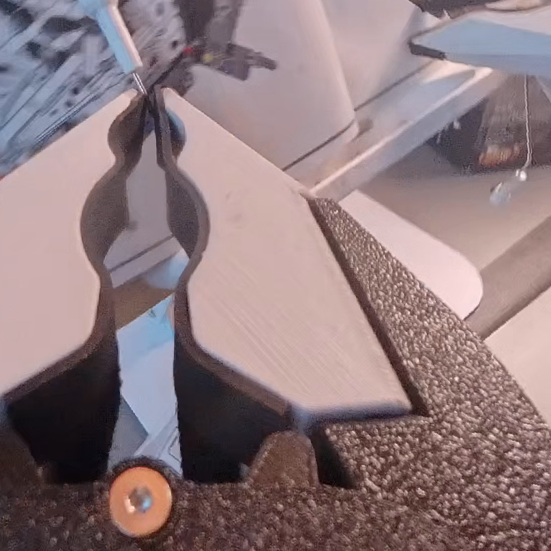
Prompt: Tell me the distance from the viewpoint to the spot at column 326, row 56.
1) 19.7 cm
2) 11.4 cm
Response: 1

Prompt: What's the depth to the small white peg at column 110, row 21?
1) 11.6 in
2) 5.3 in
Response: 2

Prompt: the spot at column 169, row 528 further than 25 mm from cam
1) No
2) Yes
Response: 2

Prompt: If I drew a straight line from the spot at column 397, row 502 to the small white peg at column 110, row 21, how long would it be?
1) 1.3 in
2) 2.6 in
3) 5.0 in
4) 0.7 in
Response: 3

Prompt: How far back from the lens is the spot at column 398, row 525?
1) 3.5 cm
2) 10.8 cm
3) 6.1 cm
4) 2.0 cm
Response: 3

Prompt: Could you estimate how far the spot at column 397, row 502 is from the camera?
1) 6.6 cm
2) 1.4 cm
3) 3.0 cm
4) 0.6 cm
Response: 1

